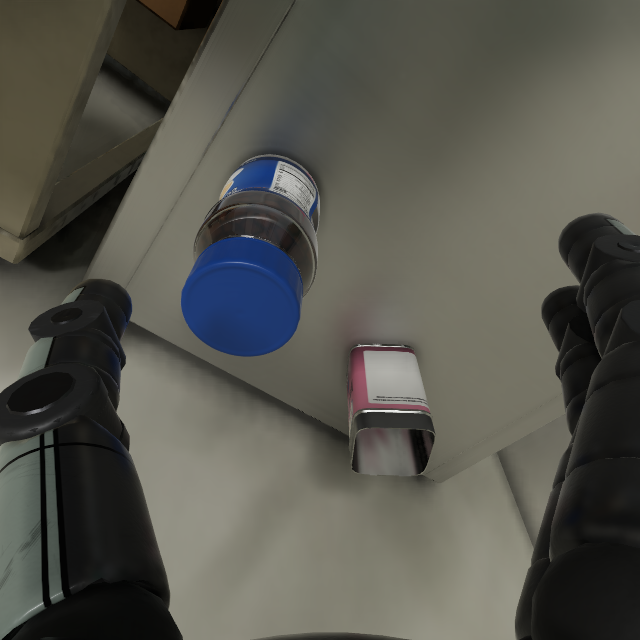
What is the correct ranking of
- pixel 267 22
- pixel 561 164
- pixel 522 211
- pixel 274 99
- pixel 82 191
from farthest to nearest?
1. pixel 82 191
2. pixel 522 211
3. pixel 561 164
4. pixel 274 99
5. pixel 267 22

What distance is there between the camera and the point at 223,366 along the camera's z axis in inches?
18.48

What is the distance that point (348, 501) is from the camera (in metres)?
0.498

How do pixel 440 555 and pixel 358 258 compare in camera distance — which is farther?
pixel 440 555

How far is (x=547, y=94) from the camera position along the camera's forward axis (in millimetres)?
298

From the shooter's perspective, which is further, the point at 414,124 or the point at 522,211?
the point at 522,211

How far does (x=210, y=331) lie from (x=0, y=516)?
0.168 meters

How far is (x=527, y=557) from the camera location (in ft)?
2.218

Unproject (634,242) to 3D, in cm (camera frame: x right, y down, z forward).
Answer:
(7.3, -1.8, 9.4)

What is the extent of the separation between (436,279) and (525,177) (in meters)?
0.114

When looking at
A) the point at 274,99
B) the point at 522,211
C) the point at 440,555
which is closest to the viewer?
the point at 274,99

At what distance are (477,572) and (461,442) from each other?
0.193 metres

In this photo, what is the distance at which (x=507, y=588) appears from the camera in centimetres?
58.9

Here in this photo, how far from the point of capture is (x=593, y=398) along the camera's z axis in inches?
2.41

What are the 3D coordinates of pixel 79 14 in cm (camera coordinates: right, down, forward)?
(-16.3, -20.7, 27.4)

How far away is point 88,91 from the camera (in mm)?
321

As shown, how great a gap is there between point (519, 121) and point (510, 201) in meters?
0.064

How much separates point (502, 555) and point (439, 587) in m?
0.193

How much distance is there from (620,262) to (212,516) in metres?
0.386

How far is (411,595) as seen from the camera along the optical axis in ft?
1.532

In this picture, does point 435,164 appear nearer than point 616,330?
No

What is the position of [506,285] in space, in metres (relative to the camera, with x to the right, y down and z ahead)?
(0.183, -0.034, 0.397)

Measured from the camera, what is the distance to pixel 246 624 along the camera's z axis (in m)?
0.336
